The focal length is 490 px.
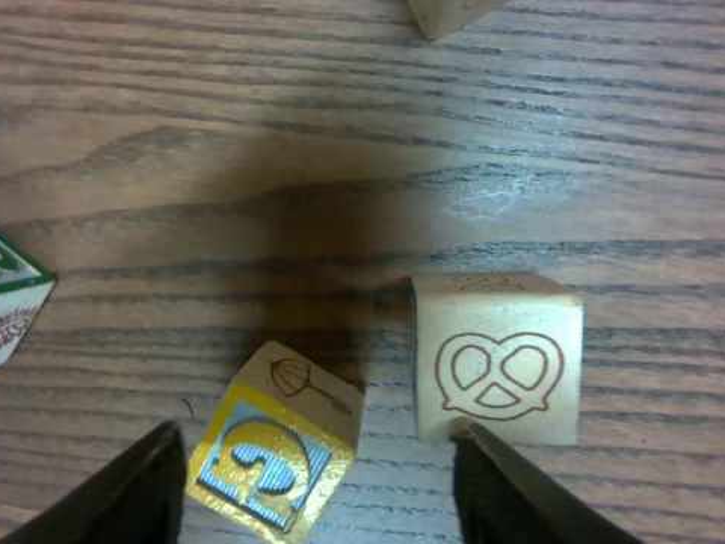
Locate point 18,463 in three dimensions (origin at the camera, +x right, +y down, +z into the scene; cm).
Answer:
(-10.3, 5.8, 13.8)

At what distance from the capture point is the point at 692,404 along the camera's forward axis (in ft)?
0.403

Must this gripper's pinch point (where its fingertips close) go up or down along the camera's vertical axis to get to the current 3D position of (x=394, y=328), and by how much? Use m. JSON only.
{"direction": "up", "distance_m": 0.020}

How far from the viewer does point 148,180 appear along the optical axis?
124 millimetres

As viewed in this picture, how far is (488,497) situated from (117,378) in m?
0.103

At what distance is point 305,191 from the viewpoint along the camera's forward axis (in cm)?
12.2

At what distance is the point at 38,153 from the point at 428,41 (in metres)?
0.106

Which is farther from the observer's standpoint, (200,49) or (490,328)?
(200,49)

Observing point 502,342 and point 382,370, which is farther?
point 382,370

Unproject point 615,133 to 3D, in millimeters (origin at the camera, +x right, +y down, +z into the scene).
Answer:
(57, -31, 116)

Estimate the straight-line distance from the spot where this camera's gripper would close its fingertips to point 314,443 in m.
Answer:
0.004

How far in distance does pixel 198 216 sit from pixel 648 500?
133 mm

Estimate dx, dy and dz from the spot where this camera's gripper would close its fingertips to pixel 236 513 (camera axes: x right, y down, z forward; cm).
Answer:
(-1.8, 1.6, 0.6)

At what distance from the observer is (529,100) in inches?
4.57

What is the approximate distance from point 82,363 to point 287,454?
0.073 meters

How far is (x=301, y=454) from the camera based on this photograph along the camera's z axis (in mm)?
98

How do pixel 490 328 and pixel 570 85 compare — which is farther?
pixel 570 85

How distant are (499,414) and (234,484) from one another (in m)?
0.055

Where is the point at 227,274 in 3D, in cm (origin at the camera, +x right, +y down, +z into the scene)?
(-3.6, 0.1, 12.6)

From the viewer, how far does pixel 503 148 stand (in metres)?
0.118

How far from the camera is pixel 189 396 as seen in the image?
131 millimetres

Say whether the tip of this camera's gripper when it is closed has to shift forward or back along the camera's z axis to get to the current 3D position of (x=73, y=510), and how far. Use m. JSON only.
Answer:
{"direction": "back", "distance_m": 0.036}

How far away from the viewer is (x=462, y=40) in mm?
115

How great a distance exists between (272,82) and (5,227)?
0.281 feet

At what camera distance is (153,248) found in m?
0.126
